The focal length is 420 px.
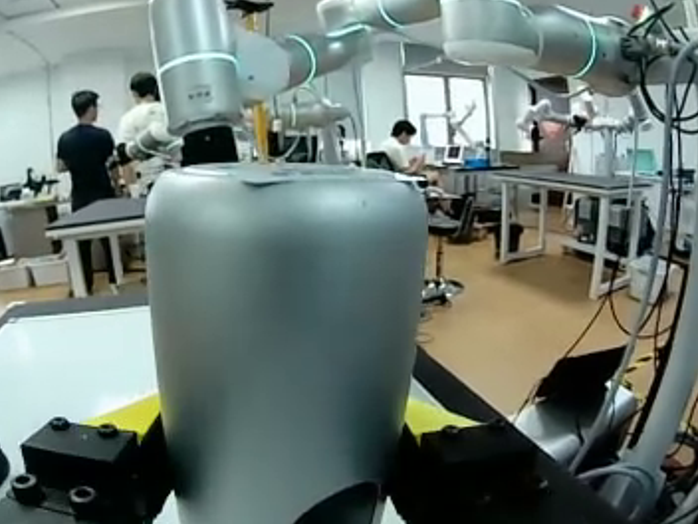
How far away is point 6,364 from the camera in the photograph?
1.395 feet

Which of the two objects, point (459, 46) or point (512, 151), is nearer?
point (459, 46)

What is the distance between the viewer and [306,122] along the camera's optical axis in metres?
2.13

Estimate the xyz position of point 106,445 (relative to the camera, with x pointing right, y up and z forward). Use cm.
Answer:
(-4.8, -3.9, 6.9)

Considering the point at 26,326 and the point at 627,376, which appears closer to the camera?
the point at 26,326

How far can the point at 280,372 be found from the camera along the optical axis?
0.230 feet

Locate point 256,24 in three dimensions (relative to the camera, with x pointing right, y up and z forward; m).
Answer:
(-0.340, 0.948, 1.453)

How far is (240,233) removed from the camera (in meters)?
0.07

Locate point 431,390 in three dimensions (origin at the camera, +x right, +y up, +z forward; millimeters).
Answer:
(92, -138, 436)

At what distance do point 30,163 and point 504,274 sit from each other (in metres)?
5.51

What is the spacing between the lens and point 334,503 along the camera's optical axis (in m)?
0.08

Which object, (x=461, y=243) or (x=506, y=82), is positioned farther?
(x=506, y=82)

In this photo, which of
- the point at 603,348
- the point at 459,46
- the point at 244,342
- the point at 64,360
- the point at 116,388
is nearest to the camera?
the point at 244,342

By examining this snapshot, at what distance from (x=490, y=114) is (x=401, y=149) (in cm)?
202.6

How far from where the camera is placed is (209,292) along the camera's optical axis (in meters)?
0.07

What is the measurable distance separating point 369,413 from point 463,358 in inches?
80.49

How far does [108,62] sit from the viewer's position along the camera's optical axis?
4.14 meters

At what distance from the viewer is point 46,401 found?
361mm

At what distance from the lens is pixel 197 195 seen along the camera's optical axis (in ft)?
0.22

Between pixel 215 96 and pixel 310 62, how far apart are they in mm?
339

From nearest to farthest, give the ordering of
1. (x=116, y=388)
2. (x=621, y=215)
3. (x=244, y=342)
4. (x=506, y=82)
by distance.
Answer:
1. (x=244, y=342)
2. (x=116, y=388)
3. (x=621, y=215)
4. (x=506, y=82)

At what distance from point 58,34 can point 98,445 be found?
4865 mm

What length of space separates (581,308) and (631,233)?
1.02 m
